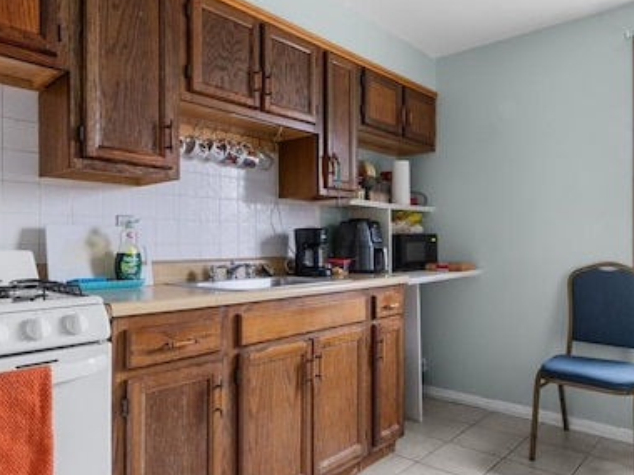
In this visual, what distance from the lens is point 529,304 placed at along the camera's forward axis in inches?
117

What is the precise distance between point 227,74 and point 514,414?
268 centimetres

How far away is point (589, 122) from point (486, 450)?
6.59 ft

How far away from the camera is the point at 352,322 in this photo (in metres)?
2.24

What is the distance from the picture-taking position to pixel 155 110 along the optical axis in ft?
6.20

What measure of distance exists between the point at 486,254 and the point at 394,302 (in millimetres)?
1031

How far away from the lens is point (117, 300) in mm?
1484

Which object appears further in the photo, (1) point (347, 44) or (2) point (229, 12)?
(1) point (347, 44)

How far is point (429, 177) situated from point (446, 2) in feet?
3.90

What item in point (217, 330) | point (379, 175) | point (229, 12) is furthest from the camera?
point (379, 175)

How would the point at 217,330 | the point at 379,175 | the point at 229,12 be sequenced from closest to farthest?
the point at 217,330 < the point at 229,12 < the point at 379,175

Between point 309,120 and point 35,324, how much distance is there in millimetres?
1656

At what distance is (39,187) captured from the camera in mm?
1870

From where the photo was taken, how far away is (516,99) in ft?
10.1

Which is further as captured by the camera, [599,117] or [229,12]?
[599,117]

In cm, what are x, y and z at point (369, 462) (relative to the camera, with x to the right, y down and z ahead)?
(27, 116, 235)

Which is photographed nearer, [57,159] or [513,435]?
[57,159]

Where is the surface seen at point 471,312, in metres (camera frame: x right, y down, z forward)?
(1.09, 0.53, 3.23)

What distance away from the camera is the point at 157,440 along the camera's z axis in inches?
59.8

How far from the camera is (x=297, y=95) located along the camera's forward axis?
7.95ft

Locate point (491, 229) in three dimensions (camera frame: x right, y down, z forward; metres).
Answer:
(1.20, -0.05, 3.16)

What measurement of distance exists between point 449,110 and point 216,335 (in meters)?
2.53

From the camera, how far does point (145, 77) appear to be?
1.86 metres
